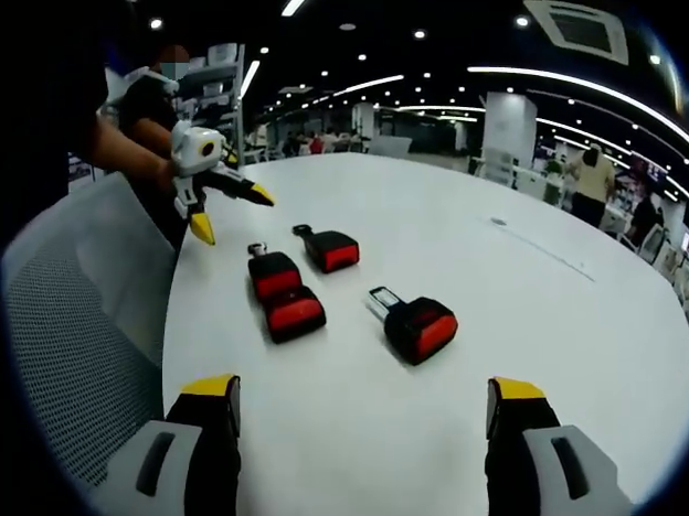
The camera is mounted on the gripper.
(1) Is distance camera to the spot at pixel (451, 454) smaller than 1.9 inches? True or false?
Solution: false
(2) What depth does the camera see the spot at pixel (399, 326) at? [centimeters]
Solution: approx. 17.6 centimeters
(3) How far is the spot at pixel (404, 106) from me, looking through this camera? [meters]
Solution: approx. 5.256 meters
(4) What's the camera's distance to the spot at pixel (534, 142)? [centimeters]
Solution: approx. 340.6 centimeters
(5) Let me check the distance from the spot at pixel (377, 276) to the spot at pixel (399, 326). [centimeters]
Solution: approx. 10.5 centimeters
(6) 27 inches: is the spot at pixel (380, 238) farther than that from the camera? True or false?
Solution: false
